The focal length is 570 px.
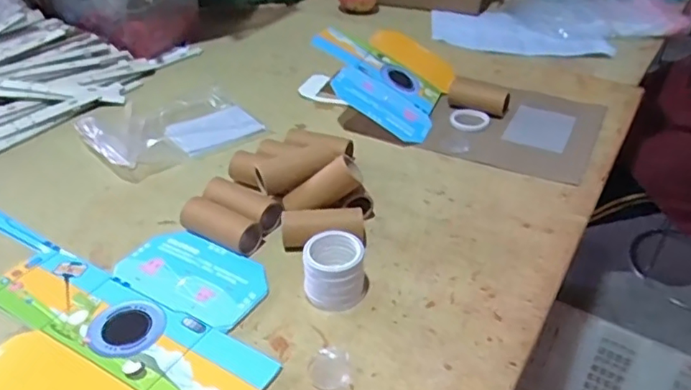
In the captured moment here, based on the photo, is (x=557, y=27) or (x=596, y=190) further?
(x=557, y=27)

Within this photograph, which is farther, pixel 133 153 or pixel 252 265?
pixel 133 153

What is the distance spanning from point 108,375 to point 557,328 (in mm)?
829

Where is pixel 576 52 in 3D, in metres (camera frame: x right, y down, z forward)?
(0.388, -0.239, 0.953)

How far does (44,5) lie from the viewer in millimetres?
874

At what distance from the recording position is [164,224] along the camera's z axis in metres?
0.54

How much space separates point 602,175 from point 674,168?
2.446 feet

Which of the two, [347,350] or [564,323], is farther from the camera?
[564,323]

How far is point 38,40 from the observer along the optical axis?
0.78 metres

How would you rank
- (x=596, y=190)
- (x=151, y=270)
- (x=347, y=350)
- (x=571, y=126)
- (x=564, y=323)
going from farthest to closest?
(x=564, y=323)
(x=571, y=126)
(x=596, y=190)
(x=151, y=270)
(x=347, y=350)

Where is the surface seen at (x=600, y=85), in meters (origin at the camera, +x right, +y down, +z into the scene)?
(0.354, -0.151, 0.790)

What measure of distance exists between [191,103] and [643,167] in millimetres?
992

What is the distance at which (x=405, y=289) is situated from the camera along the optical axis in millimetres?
473

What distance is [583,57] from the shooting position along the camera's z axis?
935 mm

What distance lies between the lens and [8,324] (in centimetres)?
43.6

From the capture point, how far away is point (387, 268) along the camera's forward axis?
492mm

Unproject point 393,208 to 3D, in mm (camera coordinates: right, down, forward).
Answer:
(48, 13, 565)

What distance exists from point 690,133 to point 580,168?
2.413 feet

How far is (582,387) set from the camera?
1.00 meters

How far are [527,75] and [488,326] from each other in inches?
19.36

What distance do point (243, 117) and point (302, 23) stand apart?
0.31 meters

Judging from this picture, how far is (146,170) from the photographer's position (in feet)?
2.04

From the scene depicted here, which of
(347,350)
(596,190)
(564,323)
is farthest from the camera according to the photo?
(564,323)
